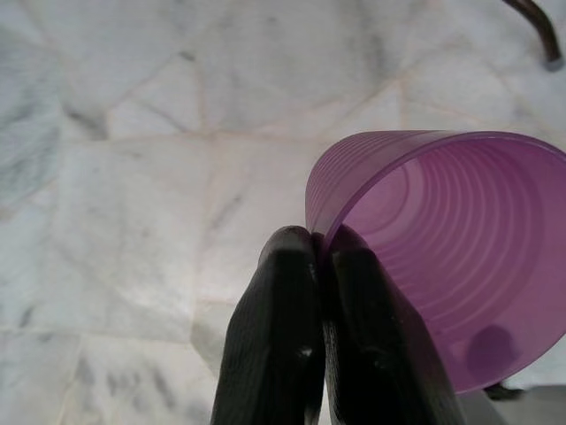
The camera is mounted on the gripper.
Operator: From the viewpoint of this shot, is the point at (521,359) under 0.081 m away? (yes/no)
Robot: no
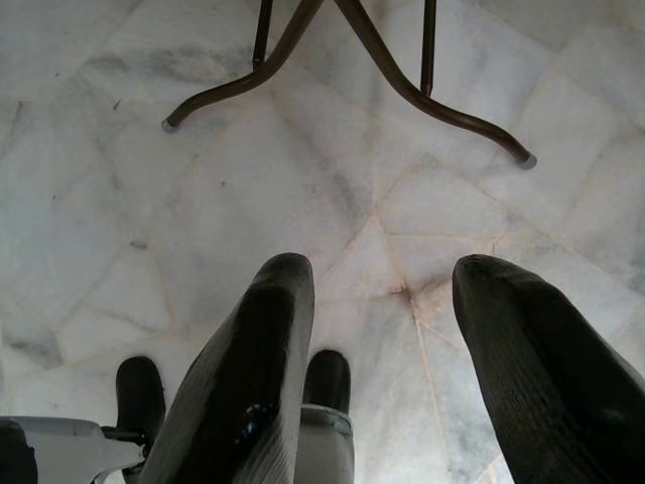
Operator: From the viewpoint of this shot, is the point at (341,178) under 0.5 m away? (yes/no)
Robot: no
